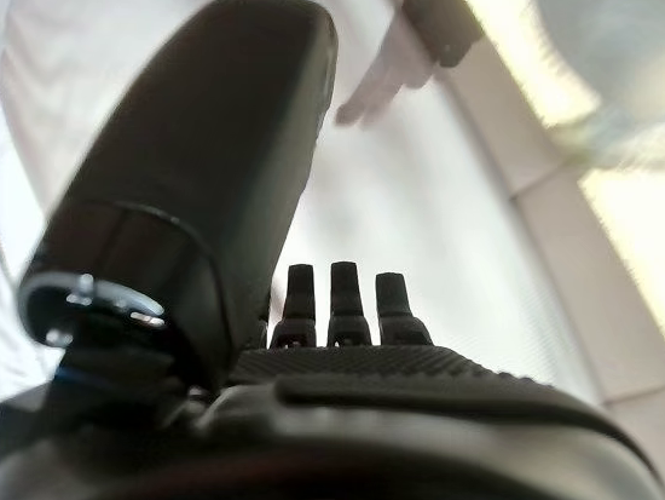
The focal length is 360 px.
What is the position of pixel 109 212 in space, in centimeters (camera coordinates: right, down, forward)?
(-3.2, -0.5, 4.9)

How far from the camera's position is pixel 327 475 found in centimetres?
4.8

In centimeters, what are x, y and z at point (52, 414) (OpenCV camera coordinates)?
(-4.0, 2.3, 4.8)

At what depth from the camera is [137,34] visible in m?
0.353

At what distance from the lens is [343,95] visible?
0.355 meters

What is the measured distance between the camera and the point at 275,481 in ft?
0.153

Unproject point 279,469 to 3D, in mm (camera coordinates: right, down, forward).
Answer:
(-7, 29, 47)

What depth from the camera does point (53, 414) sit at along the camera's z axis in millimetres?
48

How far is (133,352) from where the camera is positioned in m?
0.052

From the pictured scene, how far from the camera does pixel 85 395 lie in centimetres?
4.8

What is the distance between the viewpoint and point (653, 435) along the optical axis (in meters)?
0.395

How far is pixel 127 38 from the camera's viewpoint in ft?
1.168
